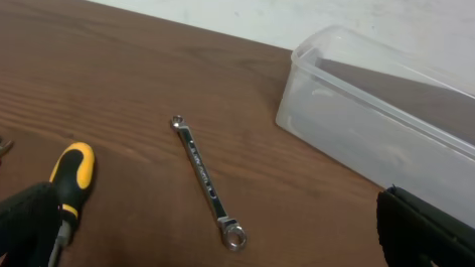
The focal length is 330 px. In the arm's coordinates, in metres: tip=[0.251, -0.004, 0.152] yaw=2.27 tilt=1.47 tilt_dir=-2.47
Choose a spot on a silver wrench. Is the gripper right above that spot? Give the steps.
Silver wrench: pixel (234, 238)
Where the gripper would land: below the image
Gap right in the image: about 0.053 m
Gap up in the image: about 0.100 m
Image right, in the arm's axes = (cos(yaw), sin(yaw)) = (cos(2.27), sin(2.27)) = (-0.644, 0.765)
Image up, in the arm's axes = (-sin(yaw), cos(yaw)) = (-0.765, -0.644)
Move = gap right * image right + gap up * image up = 0.053 * (-0.644, 0.765) + 0.100 * (-0.765, -0.644) = (-0.111, -0.024) m
New position = tip + move = (0.251, -0.004) + (-0.111, -0.024) = (0.140, -0.028) m
Length of the move = sqrt((-0.111)^2 + (-0.024)^2) = 0.114 m
Lined up (within 0.02 m)? 0.114 >= 0.02, so no
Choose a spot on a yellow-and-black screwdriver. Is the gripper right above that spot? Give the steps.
Yellow-and-black screwdriver: pixel (71, 176)
Where the gripper would land: below the image
Gap right in the image: about -0.084 m
Gap up in the image: about 0.114 m
Image right, in the arm's axes = (cos(yaw), sin(yaw)) = (cos(2.27), sin(2.27)) = (-0.644, 0.765)
Image up, in the arm's axes = (-sin(yaw), cos(yaw)) = (-0.765, -0.644)
Move = gap right * image right + gap up * image up = -0.084 * (-0.644, 0.765) + 0.114 * (-0.765, -0.644) = (-0.033, -0.138) m
New position = tip + move = (0.251, -0.004) + (-0.033, -0.138) = (0.218, -0.142) m
Length of the move = sqrt((-0.033)^2 + (-0.138)^2) = 0.142 m
Lined up (within 0.02 m)? 0.142 >= 0.02, so no
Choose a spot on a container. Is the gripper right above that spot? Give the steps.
Container: pixel (418, 128)
Where the gripper would land: below the image
Gap right in the image: about 0.212 m
Gap up in the image: about 0.180 m
Image right, in the arm's axes = (cos(yaw), sin(yaw)) = (cos(2.27), sin(2.27)) = (-0.644, 0.765)
Image up, in the arm's axes = (-sin(yaw), cos(yaw)) = (-0.765, -0.644)
Move = gap right * image right + gap up * image up = 0.212 * (-0.644, 0.765) + 0.180 * (-0.765, -0.644) = (-0.274, 0.046) m
New position = tip + move = (0.251, -0.004) + (-0.274, 0.046) = (-0.023, 0.042) m
Length of the move = sqrt((-0.274)^2 + 0.046^2) = 0.278 m
Lined up (within 0.02 m)? 0.278 >= 0.02, so no
